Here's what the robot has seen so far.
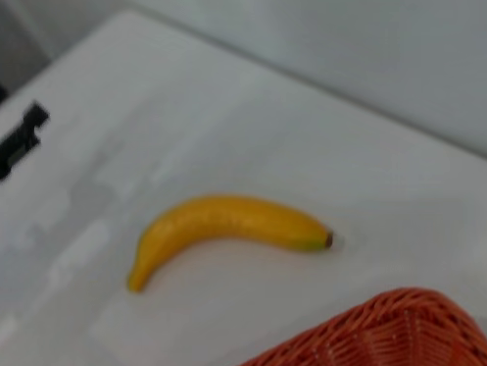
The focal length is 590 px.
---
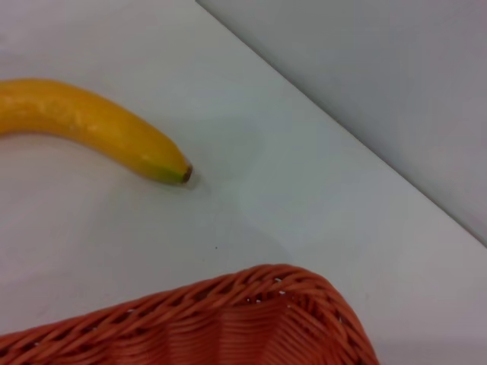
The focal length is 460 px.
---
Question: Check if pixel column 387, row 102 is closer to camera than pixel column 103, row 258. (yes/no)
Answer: no

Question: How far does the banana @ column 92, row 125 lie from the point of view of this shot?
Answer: roughly 31.9 centimeters

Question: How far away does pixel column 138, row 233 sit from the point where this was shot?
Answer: roughly 31.5 centimeters

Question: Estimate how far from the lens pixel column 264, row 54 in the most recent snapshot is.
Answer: roughly 41.9 centimeters

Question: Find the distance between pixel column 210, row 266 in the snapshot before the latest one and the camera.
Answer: roughly 51.4 centimeters

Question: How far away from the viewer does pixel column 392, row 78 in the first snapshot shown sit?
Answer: roughly 51.6 centimeters

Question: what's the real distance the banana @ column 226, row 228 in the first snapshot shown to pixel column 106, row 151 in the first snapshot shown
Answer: roughly 22.2 centimeters

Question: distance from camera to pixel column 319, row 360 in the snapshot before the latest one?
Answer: roughly 35.1 centimeters

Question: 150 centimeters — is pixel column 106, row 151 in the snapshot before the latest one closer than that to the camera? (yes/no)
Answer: yes

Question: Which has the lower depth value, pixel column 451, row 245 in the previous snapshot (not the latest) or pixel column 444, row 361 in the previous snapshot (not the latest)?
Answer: pixel column 444, row 361 in the previous snapshot (not the latest)

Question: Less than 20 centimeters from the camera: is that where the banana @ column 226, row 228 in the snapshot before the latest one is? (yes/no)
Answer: no

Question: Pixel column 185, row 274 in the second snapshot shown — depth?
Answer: roughly 30.3 centimeters

